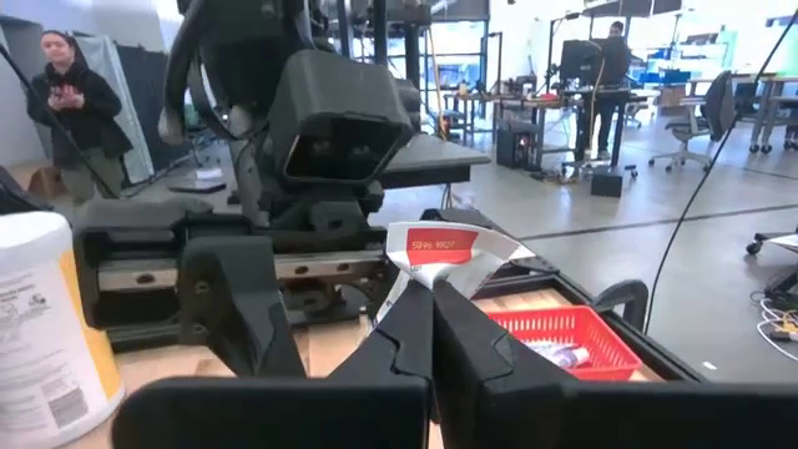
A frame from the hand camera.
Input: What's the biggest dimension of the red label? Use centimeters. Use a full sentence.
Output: A ruler laid along the red label would read about 1.9 cm.
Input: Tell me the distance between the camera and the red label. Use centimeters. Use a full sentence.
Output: The red label has a depth from the camera of 11.4 cm.
